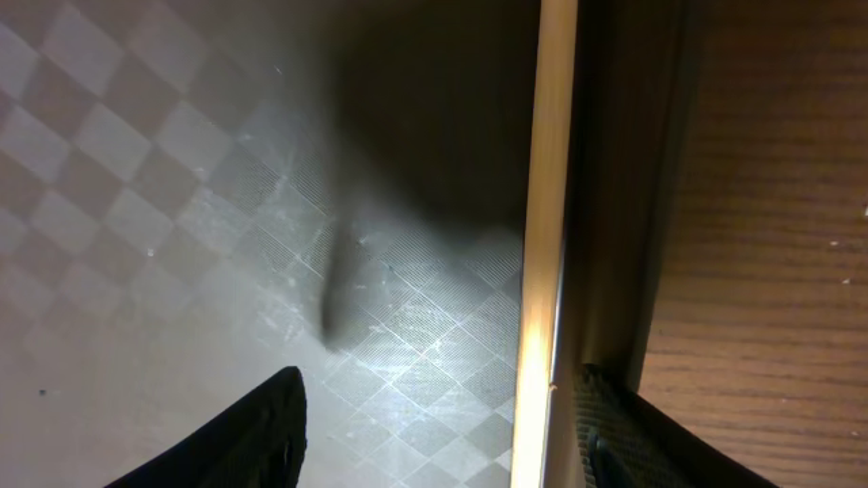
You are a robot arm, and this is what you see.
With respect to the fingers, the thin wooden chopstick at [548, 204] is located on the right.
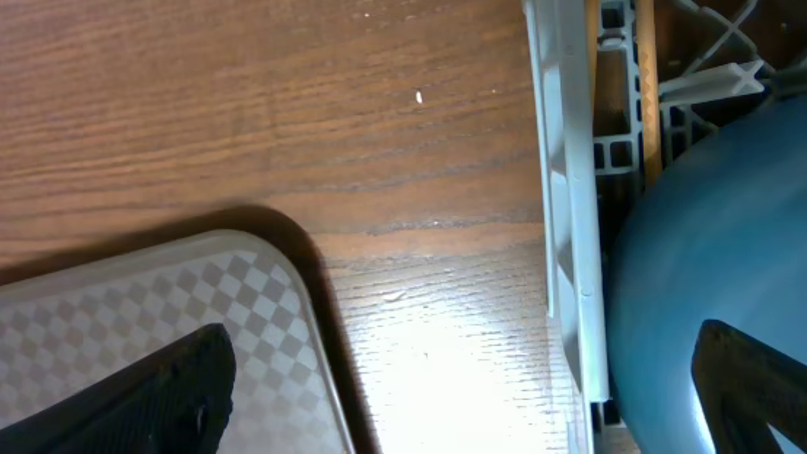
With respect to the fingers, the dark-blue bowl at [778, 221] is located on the right.
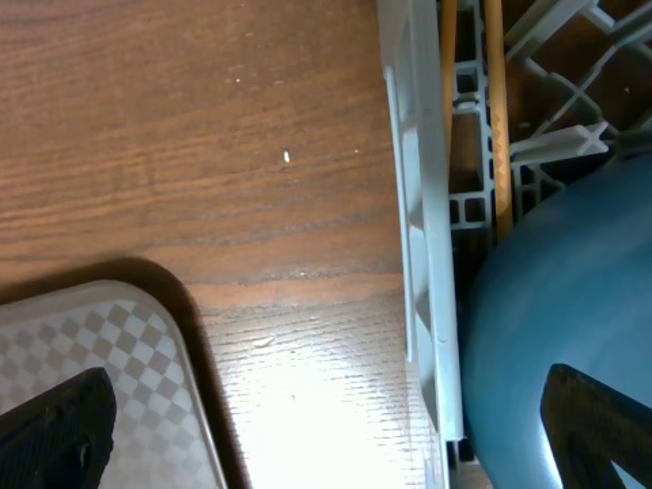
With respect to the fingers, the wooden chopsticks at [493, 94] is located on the right.
